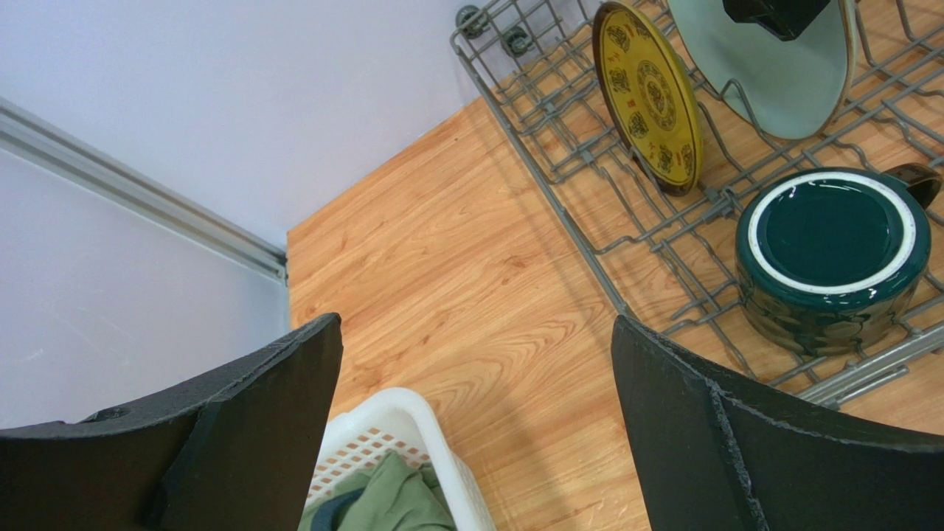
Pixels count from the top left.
- Would the teal mug have to move leftward in the picture to reach its centre?
= yes
- Does the teal mug come after or before the image centre in a right-to-left scan?
= before
